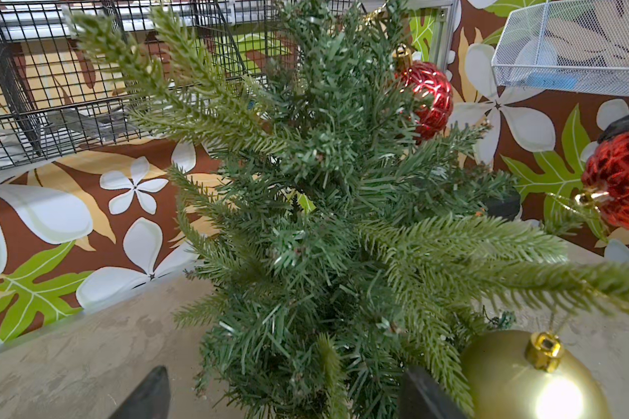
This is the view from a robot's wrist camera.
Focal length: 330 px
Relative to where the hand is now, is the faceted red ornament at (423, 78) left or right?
right
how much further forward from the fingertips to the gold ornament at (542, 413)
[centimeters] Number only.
1.7
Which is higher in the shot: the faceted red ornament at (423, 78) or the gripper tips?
the faceted red ornament at (423, 78)
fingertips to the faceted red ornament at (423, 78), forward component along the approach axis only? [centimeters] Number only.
15.9
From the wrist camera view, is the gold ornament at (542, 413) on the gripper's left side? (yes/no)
no
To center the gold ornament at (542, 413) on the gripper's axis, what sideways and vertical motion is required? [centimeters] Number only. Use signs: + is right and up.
[9.8, -3.9]
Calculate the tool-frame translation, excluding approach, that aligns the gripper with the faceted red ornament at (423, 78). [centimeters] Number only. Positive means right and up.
[8.7, 5.6]
